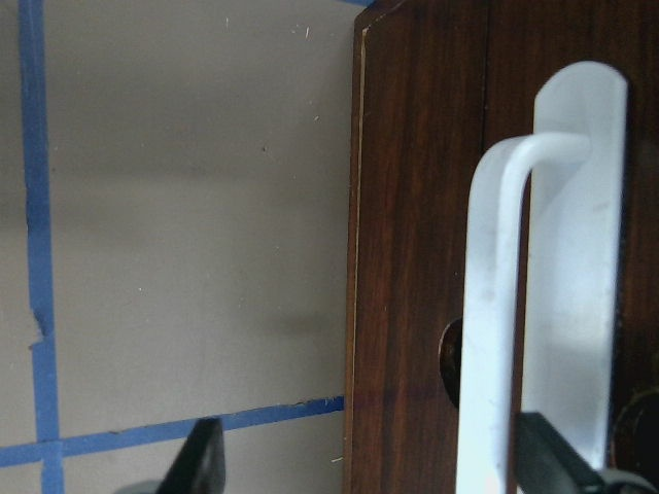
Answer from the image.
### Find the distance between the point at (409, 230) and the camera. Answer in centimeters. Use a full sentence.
From where the picture was taken, the point at (409, 230) is about 22.5 centimeters away.

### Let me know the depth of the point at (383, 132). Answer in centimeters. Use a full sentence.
The distance between the lens and the point at (383, 132) is 24.8 centimeters.

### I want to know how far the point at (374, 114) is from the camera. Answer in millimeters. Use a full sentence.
The point at (374, 114) has a depth from the camera of 257 millimeters.

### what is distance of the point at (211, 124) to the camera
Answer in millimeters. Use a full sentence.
The point at (211, 124) is at a depth of 251 millimeters.

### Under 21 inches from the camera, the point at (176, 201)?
yes

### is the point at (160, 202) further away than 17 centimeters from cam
yes

